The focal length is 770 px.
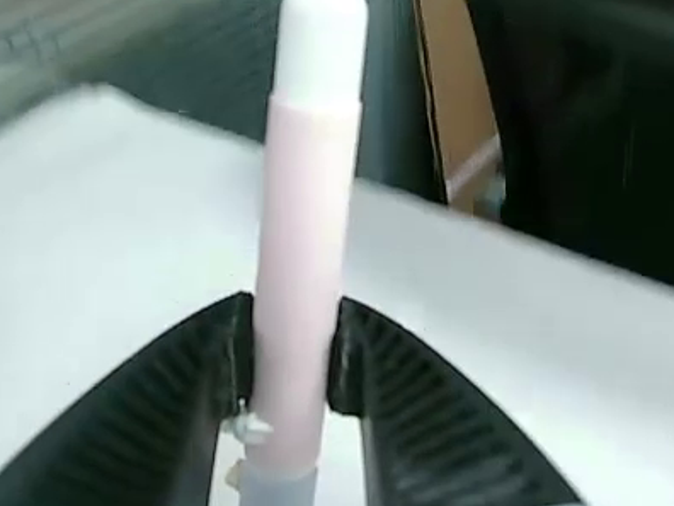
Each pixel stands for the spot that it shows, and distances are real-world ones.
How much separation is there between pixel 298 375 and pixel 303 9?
0.193 ft

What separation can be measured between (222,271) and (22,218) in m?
0.187

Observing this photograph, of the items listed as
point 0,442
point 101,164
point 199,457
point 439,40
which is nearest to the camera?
point 199,457

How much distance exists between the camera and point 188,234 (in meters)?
0.582

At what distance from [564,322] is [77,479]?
0.436m

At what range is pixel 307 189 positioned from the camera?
0.377ft

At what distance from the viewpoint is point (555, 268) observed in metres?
0.524

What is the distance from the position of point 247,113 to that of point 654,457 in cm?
74.2

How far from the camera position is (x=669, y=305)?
1.608ft

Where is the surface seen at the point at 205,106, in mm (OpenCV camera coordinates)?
(-168, -186, 964)

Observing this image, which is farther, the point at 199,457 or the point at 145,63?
the point at 145,63

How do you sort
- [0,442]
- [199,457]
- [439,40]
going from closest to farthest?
[199,457] → [0,442] → [439,40]

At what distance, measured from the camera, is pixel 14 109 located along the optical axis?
751 mm

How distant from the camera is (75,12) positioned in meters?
0.776

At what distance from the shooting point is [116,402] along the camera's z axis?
0.103 m

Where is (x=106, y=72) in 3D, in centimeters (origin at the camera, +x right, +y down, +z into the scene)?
(-25.3, -19.8, 82.9)

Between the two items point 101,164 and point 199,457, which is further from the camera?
point 101,164

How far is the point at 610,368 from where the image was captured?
0.459m

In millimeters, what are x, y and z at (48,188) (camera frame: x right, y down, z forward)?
(-242, -54, 643)

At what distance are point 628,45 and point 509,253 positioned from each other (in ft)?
0.554

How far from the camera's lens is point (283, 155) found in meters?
0.113

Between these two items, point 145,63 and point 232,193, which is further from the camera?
point 145,63

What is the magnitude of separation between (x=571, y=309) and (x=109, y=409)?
0.434 metres
